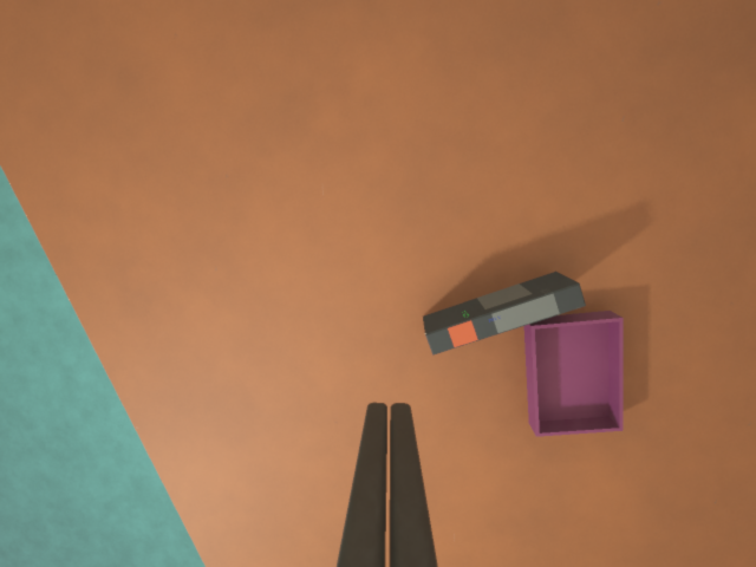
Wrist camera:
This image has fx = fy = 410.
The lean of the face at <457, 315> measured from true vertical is 0 degrees.
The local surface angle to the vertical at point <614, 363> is 3 degrees.
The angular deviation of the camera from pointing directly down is 12 degrees.
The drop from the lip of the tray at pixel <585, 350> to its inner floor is 13 millimeters.
